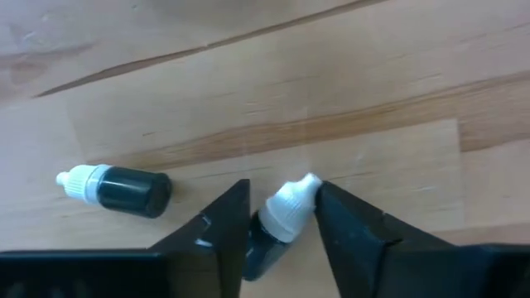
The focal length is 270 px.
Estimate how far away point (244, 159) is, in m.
0.106
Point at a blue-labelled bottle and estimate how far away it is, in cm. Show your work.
Location: (278, 220)
Opposite edges: (258, 210), (295, 239)
Size in pixels = sqrt((295 - 258)^2 + (239 - 210)^2) = 47 px
Actual size: about 1.7 cm
Distance = focal length * actual size / size in pixels = 270 * 1.7 / 47 = 9.8 cm
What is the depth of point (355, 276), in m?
0.072
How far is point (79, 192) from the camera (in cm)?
10.2
